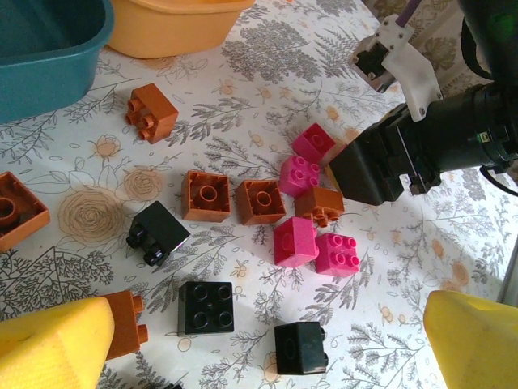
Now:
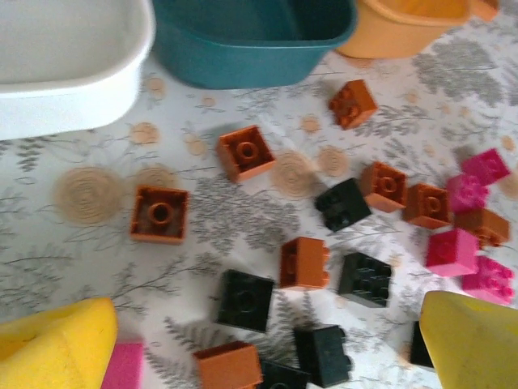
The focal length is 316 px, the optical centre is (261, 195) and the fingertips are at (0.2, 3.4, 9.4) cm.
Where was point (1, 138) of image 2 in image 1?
out of view
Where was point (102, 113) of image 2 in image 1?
out of view
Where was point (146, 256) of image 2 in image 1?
out of view
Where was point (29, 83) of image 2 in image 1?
out of view
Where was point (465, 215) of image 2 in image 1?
[302, 197]
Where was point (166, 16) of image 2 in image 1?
out of view
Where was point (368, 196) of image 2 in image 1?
[189, 213]
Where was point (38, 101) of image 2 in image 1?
out of view
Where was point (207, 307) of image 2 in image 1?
out of view
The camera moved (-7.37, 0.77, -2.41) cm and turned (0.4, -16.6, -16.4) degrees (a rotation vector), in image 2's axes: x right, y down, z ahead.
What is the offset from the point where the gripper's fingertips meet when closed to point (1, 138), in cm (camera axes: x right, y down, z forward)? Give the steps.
Same point in image 1: out of view, so can't triangulate
Depth by eye ~ 18.4 cm
Right of the camera ~ -15.4 cm
Down from the camera ~ -3.3 cm
Offset = (right, down, depth) - fingertips = (-15.4, -3.3, 18.4) - (0.2, 3.4, 9.4) = (-15.6, -6.7, 9.0) cm
Would closing now pinch that exact spot? no
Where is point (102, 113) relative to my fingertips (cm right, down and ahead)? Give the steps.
Same point in image 1: out of view, so can't triangulate
Depth by eye ~ 19.3 cm
Right of the camera = (x - centre x) * depth / focal length = (102 - 261) * 19.3 / 316 = -9.7 cm
Down from the camera = (y - centre y) * depth / focal length = (113 - 195) * 19.3 / 316 = -5.0 cm
Offset = (right, down, depth) - fingertips = (-9.7, -5.0, 19.3) - (0.2, 3.4, 9.4) = (-9.9, -8.4, 9.9) cm
Would closing now pinch that exact spot? no
